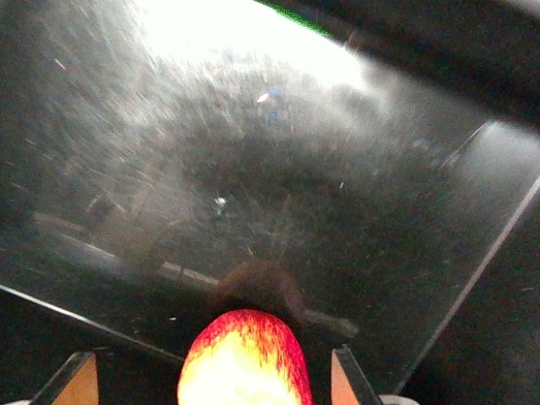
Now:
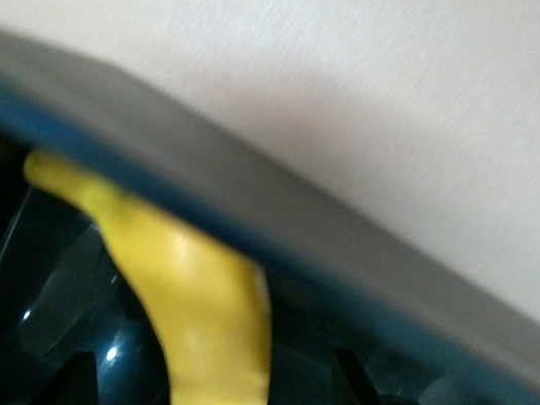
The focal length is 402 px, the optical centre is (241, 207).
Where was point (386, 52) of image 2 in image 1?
out of view
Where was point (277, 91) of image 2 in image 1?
out of view
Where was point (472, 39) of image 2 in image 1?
out of view
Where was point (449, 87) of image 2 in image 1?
out of view
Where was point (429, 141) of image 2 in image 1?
out of view
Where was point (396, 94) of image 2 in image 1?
out of view
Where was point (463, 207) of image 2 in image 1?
out of view
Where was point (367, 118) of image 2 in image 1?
out of view
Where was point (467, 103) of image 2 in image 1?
out of view
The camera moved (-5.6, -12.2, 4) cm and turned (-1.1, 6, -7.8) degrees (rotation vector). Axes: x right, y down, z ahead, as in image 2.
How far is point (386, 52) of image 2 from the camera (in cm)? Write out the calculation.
Match in image 1: out of view, so can't triangulate
Depth by eye ≈ 12.8 cm
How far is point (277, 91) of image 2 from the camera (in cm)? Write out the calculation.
Match in image 1: out of view, so can't triangulate
Depth by eye ≈ 13.4 cm
